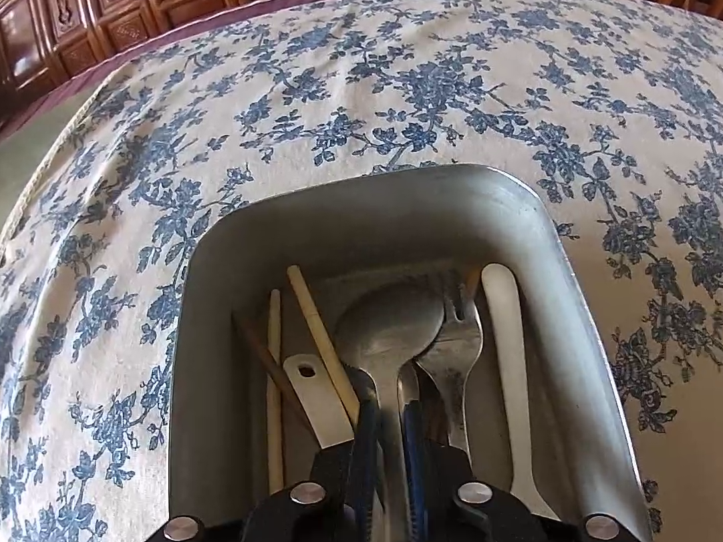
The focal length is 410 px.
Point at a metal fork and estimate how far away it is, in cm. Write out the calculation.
Position in the image: (449, 362)
Endpoints: (416, 359), (473, 366)
Apparent size = √((473 − 416)² + (366 − 359)²) = 57 px
Actual size ≈ 2.0 cm
Distance = focal length × actual size ÷ apparent size = 410 × 2.0 ÷ 57 = 14.4 cm
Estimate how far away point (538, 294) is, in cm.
14.3
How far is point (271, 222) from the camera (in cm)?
14.8
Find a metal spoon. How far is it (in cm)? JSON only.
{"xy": [393, 322], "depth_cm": 15.3}
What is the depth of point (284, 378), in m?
0.16
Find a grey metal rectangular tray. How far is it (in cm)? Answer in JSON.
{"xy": [356, 235], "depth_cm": 16.1}
